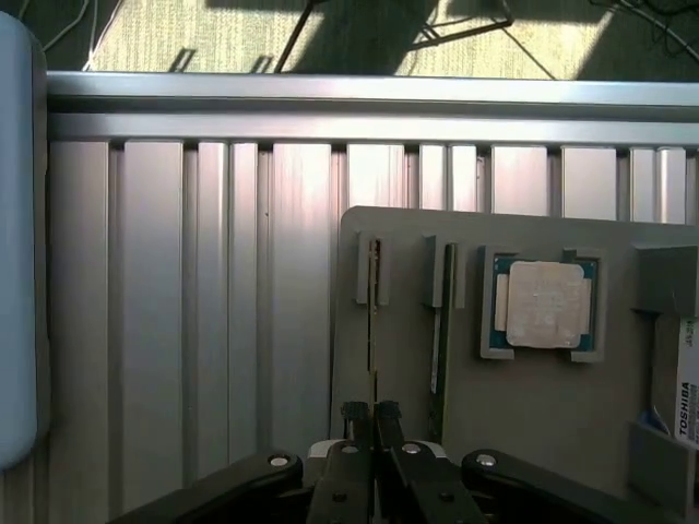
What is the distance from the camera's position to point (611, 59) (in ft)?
3.613

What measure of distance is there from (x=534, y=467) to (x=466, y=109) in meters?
0.196

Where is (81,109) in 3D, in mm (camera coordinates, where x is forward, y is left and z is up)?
(231, 145, 86)

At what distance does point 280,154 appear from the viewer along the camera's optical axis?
0.763 feet

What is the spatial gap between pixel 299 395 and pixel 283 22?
109.4 centimetres

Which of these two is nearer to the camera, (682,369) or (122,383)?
(682,369)

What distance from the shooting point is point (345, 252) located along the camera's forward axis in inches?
8.98

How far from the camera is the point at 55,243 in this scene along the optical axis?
22.8 cm

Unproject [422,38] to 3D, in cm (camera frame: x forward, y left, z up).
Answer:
(108.3, -18.7, 58.1)

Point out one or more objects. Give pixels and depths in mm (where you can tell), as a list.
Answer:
- grey parts holder [416,235]: 228 mm
- processor chip [543,305]: 216 mm
- thin green ram [372,328]

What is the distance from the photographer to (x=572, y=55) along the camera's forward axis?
1097mm

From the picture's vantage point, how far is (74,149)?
228mm

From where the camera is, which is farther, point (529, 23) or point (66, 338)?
point (529, 23)

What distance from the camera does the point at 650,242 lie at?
0.764ft

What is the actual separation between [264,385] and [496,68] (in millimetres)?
1115

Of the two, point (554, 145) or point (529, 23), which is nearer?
point (554, 145)

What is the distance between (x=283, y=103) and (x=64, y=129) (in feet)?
0.386

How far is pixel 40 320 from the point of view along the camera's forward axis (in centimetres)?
20.5
